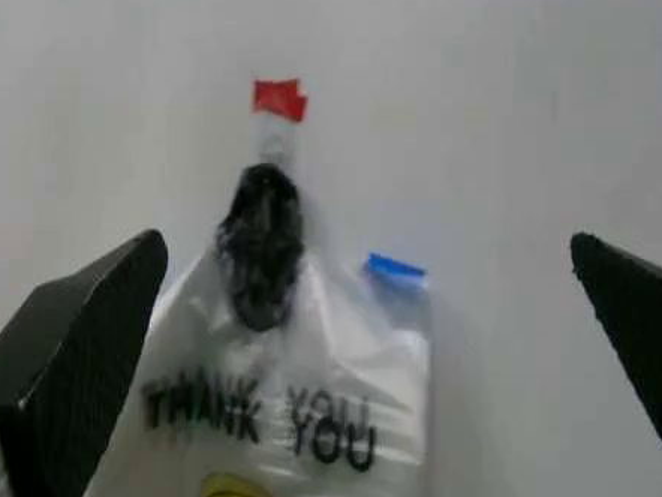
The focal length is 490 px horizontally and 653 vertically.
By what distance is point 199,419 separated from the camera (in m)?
0.473

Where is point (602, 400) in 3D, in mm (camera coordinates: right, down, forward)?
(226, 95, 413)

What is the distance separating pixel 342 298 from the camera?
0.446 metres

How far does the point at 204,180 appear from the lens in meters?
0.513

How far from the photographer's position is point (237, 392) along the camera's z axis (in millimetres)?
453

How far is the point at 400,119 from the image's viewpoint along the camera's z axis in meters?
0.463

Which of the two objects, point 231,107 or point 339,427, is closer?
point 339,427

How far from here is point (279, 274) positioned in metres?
0.450

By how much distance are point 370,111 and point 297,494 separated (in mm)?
272

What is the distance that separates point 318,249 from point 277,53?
6.25 inches

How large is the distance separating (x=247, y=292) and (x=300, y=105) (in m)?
0.151

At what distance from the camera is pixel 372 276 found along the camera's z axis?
44.9 centimetres

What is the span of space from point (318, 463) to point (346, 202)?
0.181 metres

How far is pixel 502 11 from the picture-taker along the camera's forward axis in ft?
1.459

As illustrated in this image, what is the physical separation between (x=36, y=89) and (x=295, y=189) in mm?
357

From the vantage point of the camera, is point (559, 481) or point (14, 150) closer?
point (559, 481)

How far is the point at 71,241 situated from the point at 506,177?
47.5 cm

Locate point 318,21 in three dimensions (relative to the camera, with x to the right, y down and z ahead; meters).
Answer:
(-0.014, -0.172, 0.488)

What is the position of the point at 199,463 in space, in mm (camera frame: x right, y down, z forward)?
(-128, 156, 471)

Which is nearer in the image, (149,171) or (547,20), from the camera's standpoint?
(547,20)

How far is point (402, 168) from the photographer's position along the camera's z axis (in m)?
0.461
